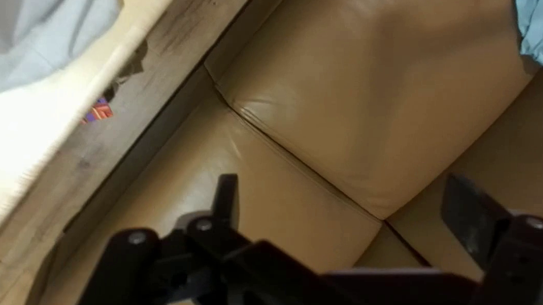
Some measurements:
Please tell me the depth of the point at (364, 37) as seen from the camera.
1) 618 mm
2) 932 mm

1

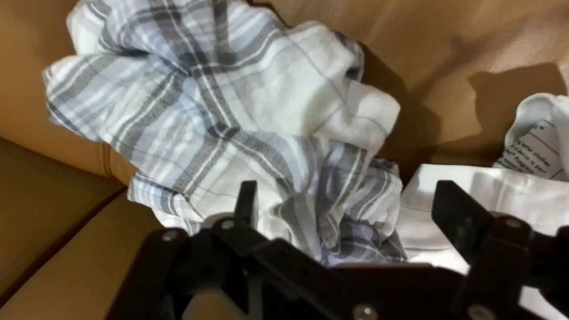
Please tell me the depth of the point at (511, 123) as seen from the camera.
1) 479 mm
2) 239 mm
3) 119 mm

2

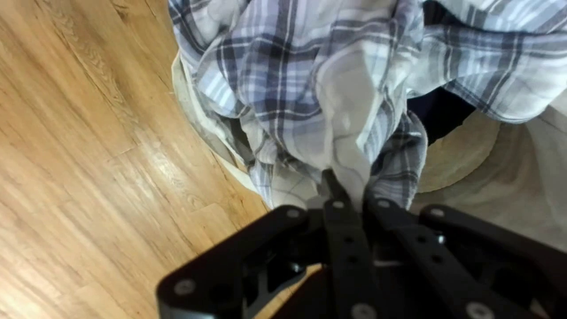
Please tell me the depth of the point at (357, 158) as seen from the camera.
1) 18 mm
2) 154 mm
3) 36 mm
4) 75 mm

2

